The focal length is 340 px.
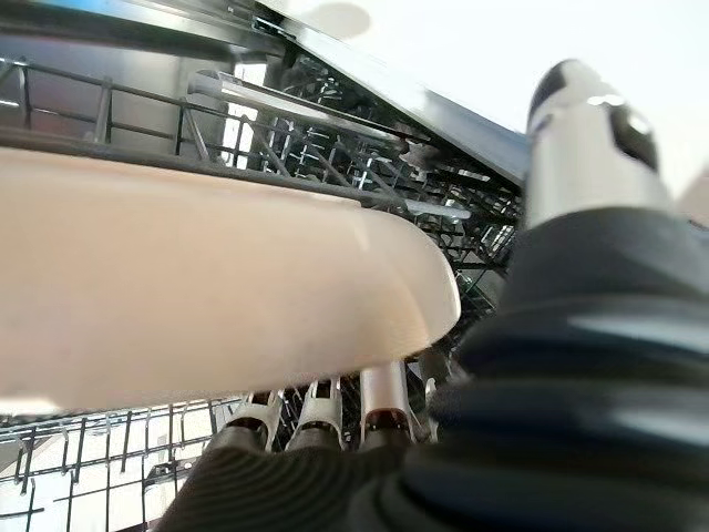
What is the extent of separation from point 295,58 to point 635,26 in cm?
45.6

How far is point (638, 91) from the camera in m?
0.110

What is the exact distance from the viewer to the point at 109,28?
1.043ft

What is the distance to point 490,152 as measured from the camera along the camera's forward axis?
194 mm

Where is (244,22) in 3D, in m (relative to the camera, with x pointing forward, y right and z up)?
(0.412, -0.131, 0.301)

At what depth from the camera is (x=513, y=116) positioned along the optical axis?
0.152 metres

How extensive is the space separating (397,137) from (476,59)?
0.097m

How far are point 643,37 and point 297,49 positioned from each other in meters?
0.454

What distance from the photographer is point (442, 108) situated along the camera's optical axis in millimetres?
219

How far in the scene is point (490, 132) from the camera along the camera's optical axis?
0.189 m

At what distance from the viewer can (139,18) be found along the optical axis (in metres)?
0.327

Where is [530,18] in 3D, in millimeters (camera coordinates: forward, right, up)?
(136, 71, 101)

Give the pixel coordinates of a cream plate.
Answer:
[212, 278]

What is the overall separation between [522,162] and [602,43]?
0.064m

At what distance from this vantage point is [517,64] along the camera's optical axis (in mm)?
145
